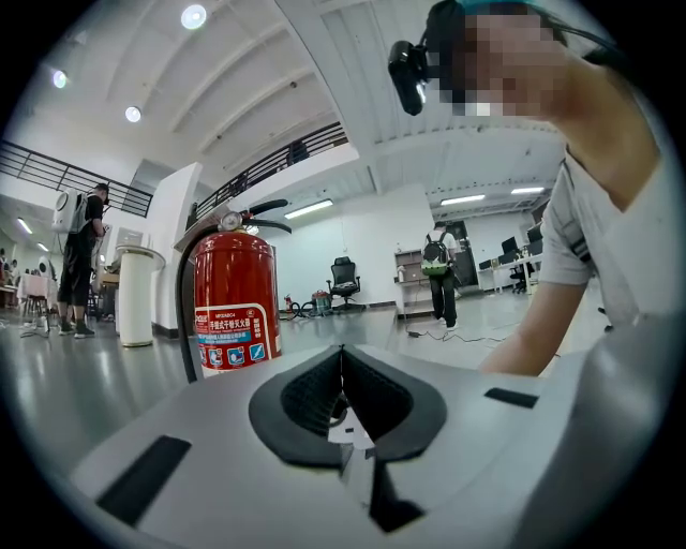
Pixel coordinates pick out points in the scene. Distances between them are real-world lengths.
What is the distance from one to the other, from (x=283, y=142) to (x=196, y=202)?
3.531m

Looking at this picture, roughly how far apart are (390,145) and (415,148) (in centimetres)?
40.9

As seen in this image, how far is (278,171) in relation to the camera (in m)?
2.959

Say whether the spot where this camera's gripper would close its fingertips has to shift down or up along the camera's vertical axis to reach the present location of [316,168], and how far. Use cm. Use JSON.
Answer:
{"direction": "up", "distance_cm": 170.3}

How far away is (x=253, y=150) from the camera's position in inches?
148.98

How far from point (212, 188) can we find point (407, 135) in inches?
231.20

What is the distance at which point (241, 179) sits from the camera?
128.80 inches

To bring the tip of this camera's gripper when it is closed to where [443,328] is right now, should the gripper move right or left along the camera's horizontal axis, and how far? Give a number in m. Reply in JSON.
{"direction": "right", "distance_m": 1.528}

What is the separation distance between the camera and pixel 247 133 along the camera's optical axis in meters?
3.262

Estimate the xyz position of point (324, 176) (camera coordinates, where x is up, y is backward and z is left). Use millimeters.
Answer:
(1555, -2443, 290)

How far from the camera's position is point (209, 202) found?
142.11 inches

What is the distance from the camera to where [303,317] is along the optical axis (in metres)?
2.768

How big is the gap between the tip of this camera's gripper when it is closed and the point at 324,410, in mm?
48

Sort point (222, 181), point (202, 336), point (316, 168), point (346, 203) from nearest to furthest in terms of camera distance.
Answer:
point (202, 336) < point (316, 168) < point (346, 203) < point (222, 181)

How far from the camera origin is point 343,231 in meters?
3.409

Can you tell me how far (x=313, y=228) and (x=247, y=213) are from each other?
3497 millimetres

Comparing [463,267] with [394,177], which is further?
[463,267]

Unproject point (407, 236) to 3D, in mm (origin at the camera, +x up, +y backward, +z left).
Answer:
(669, -3006, -1294)

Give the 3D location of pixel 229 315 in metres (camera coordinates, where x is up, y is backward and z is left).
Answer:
(-0.057, -0.175, 0.139)

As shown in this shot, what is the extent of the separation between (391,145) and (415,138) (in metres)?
0.396

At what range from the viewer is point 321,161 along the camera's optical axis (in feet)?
7.698

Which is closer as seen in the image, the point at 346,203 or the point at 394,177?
the point at 394,177

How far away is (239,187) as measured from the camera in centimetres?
327.1

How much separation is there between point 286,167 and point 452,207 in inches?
177.02

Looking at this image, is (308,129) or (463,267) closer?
(308,129)

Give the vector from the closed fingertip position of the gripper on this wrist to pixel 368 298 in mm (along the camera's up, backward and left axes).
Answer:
(-502, -3016, -510)

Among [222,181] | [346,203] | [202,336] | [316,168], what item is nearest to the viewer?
[202,336]
